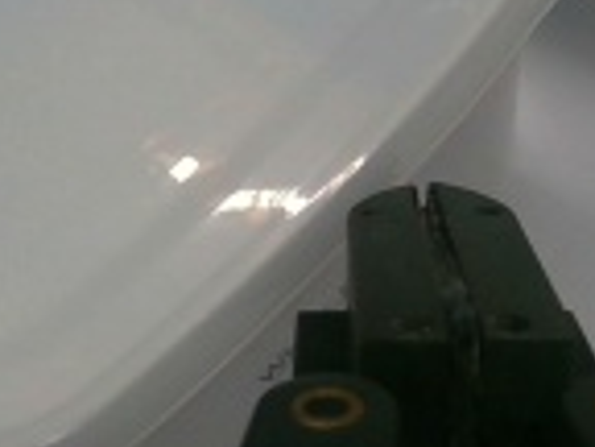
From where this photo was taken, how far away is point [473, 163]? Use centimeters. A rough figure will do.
17cm
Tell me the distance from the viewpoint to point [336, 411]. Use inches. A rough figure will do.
3in
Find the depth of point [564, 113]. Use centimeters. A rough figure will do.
17cm
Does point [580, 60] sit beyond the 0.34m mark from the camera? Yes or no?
No
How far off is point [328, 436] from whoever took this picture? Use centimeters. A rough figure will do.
7cm
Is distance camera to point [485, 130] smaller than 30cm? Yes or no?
Yes
